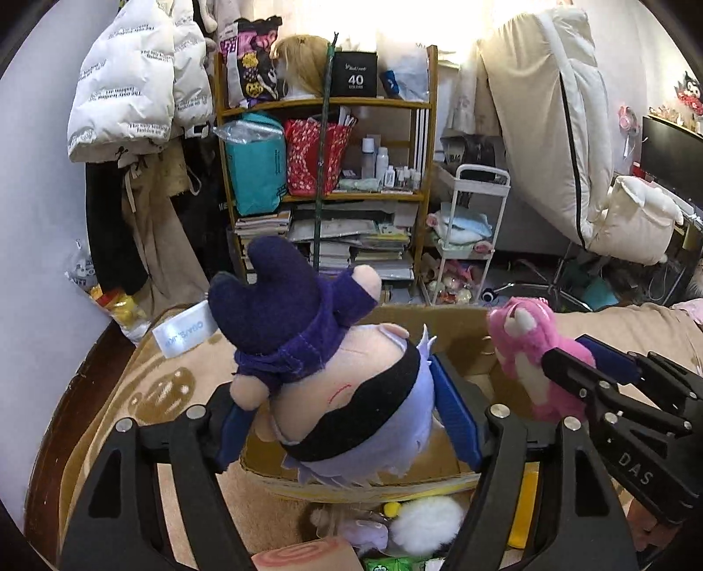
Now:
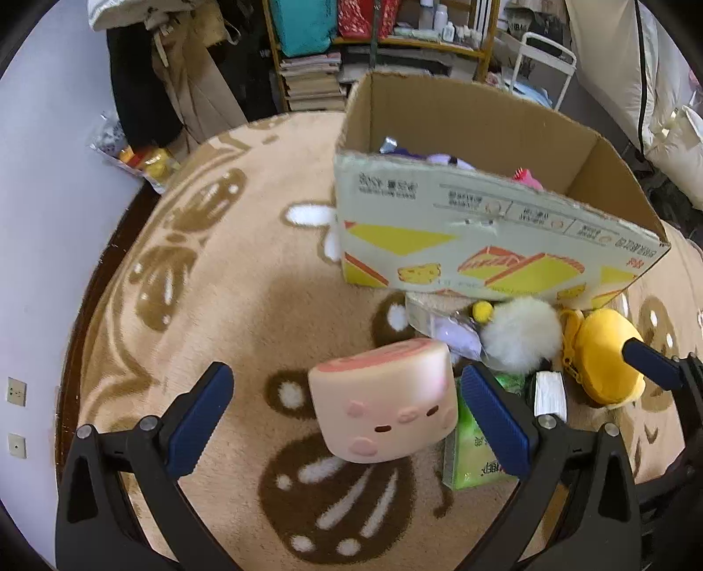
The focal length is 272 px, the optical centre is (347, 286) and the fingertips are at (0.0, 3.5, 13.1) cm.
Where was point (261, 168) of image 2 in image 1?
[207, 372]
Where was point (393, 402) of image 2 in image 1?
out of view
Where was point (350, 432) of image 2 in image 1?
out of view
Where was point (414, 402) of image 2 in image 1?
out of view
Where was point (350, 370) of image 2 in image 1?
[275, 566]
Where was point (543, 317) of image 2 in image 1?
[444, 511]
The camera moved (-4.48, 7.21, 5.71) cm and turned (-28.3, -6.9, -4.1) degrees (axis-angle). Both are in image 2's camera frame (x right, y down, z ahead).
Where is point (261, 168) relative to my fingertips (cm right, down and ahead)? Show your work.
In image 1: (207, 372)
Lens distortion: too large to triangulate
Depth by eye ~ 27.5 cm
Right of the camera ~ -9.7 cm
Down from the camera ~ -13.3 cm
Offset = (right, down, depth) - fingertips = (-9.7, -13.3, 27.5) - (0.0, 3.5, 13.1) = (-9.7, -16.8, 14.4) cm
Between the fingers? no
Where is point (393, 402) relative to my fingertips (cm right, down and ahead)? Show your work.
In image 1: out of view, so can't triangulate
Depth by eye ~ 11.4 cm
Right of the camera ~ 2.1 cm
Down from the camera ~ 5.3 cm
Offset = (right, down, depth) - fingertips = (2.1, 5.3, 11.4) - (0.0, 3.5, 13.1) = (2.1, 1.8, -1.7) cm
Between the fingers? maybe
